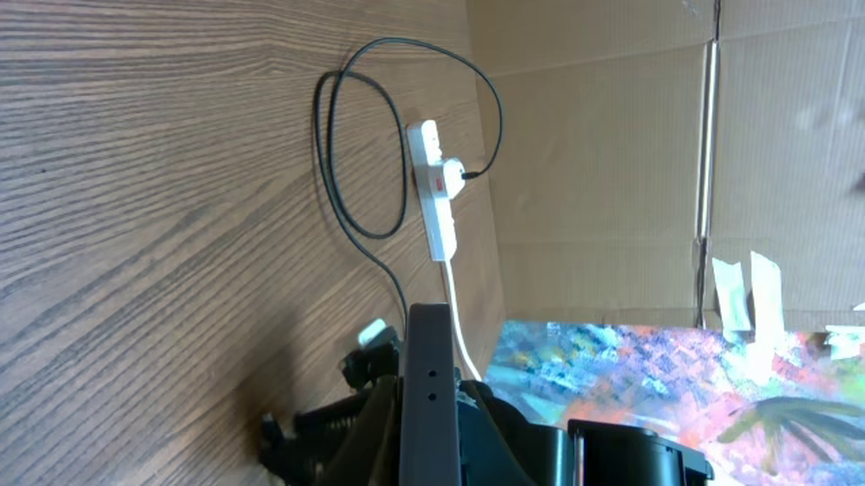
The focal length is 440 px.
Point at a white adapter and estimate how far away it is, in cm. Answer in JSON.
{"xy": [437, 173], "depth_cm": 59.5}
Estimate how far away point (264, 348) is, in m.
0.342
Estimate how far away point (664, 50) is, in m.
0.799
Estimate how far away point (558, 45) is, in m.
0.852
